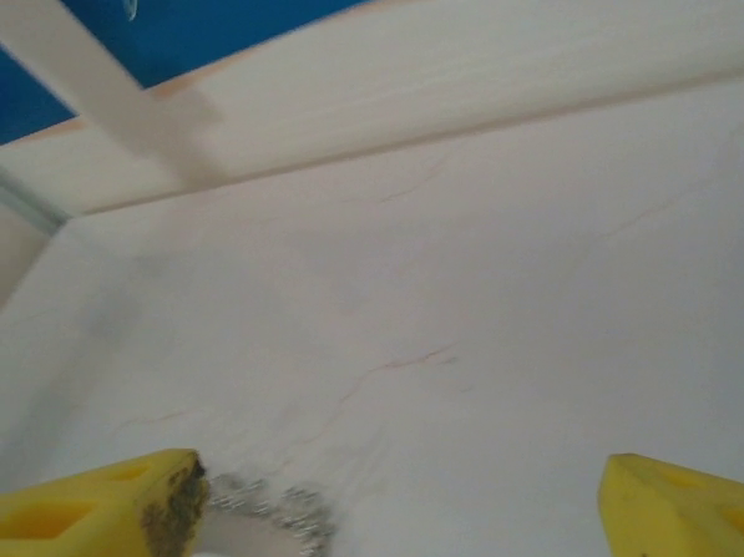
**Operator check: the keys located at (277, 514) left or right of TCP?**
left

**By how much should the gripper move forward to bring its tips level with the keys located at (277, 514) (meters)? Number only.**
0.147

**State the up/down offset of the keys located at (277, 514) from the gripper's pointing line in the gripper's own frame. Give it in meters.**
0.190 down

